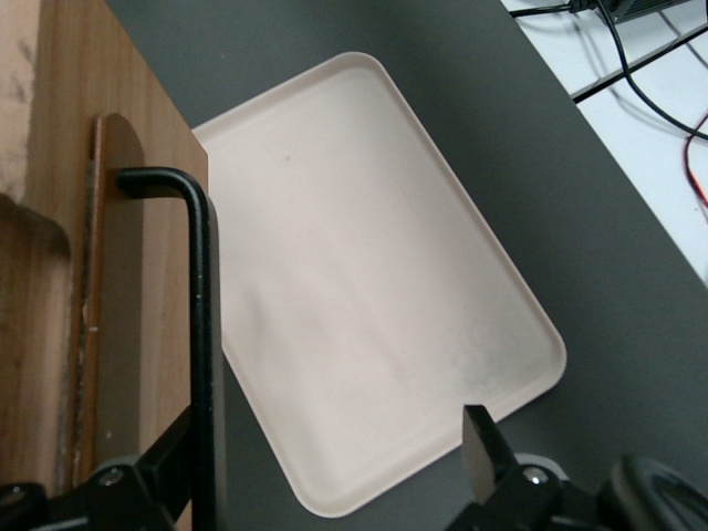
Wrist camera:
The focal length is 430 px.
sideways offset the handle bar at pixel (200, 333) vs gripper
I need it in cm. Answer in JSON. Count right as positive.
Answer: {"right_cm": -3.8}
